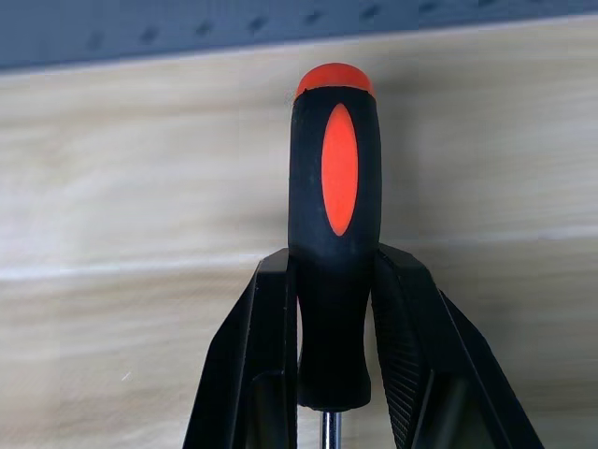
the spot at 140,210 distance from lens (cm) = 15
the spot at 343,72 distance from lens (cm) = 9
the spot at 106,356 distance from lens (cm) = 14
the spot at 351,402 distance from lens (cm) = 9
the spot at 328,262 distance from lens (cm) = 9
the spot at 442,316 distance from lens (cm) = 7
